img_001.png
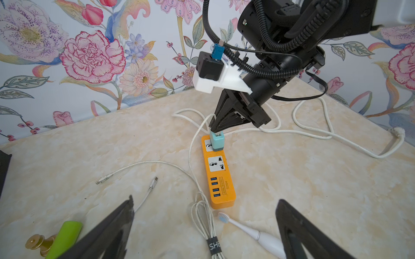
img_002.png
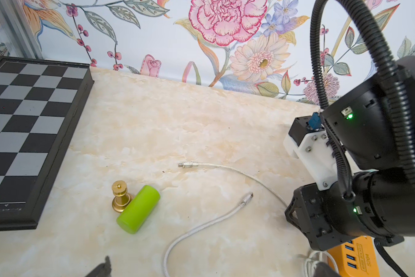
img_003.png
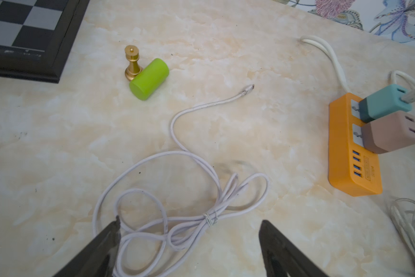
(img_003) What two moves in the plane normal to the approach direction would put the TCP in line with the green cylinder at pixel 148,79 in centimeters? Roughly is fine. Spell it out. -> Left six centimetres, then up six centimetres
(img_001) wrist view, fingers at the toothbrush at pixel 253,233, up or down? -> Down
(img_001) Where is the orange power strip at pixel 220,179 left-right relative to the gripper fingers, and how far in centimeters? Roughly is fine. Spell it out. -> Right three centimetres
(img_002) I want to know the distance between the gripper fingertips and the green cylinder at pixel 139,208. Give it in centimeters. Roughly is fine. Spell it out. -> Twenty centimetres
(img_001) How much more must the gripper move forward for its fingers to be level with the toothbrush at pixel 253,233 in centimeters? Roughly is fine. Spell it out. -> Nine centimetres
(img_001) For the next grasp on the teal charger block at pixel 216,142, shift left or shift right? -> Right
